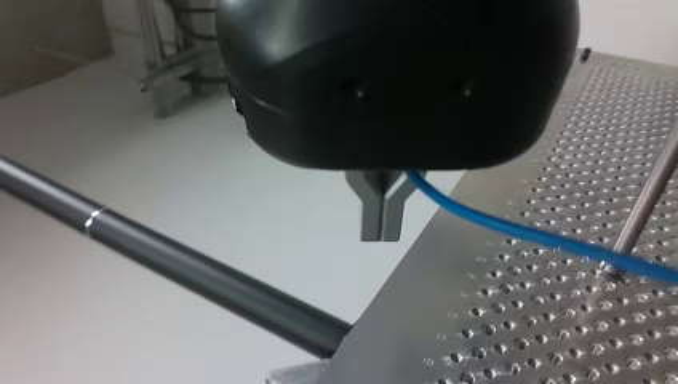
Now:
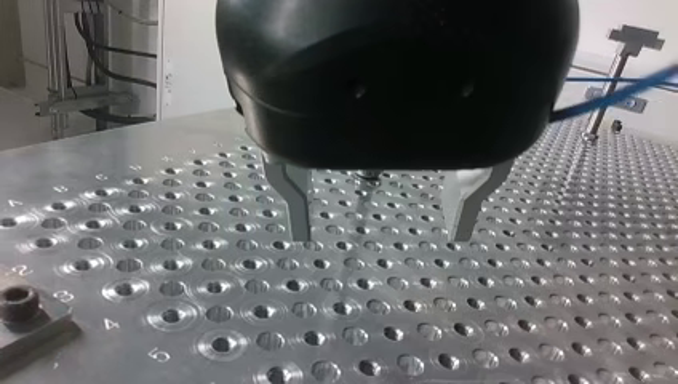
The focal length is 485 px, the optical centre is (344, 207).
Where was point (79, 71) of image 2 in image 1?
[168, 38]
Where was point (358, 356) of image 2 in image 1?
out of view
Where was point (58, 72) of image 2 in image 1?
[152, 45]
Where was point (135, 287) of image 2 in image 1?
out of view
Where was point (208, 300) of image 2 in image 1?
out of view
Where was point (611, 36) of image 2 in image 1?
out of view
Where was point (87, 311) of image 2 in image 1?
out of view
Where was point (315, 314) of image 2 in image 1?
out of view
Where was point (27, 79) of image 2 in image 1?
[115, 46]
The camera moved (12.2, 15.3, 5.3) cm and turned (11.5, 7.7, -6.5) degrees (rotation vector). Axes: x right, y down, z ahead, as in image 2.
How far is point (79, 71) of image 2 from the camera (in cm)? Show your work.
Match in image 1: (168, 38)
Lens distortion: small
Without the rotation = (168, 38) rotated by (-11.5, -7.7, 6.5) degrees = (117, 113)
Shift in y = 113 − 71 = 42 px
Pixels from centre = 113 − 207 = -94 px
Depth = (focal length × move down − pixels from centre × move ahead) / shift = (485 × 15.3 − (-94) × 5.3) / 42 = (7420.5 − (-498.2)) / 42 = 7918.7 / 42 = 188.5 cm
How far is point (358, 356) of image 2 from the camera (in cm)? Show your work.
Match in image 1: out of view, so can't triangulate
Depth by eye ≈ 15.3 cm
